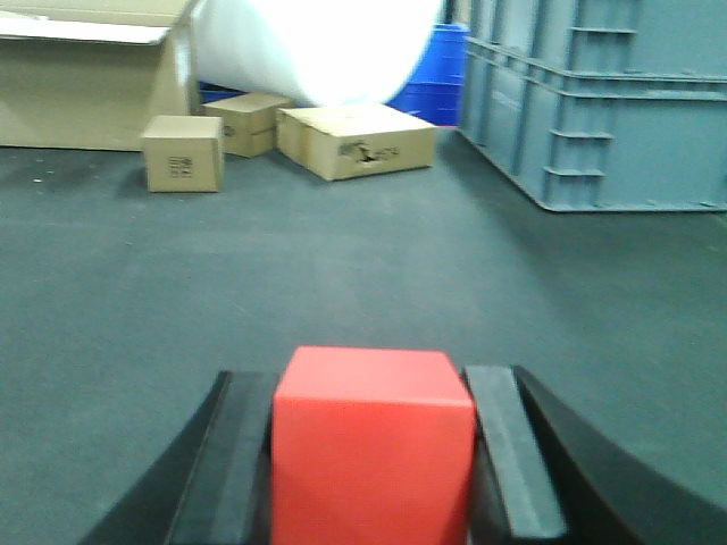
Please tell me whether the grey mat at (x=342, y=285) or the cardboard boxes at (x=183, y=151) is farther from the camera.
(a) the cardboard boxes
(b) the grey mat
a
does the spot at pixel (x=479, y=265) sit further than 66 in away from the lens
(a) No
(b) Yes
a
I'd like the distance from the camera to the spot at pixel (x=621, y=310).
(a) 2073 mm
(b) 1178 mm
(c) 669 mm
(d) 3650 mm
c
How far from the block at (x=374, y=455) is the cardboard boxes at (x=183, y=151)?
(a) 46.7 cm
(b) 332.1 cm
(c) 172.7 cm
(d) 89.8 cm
d
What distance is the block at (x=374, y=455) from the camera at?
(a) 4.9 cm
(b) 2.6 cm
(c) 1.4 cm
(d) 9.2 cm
d
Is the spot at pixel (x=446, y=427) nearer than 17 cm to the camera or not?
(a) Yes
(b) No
a
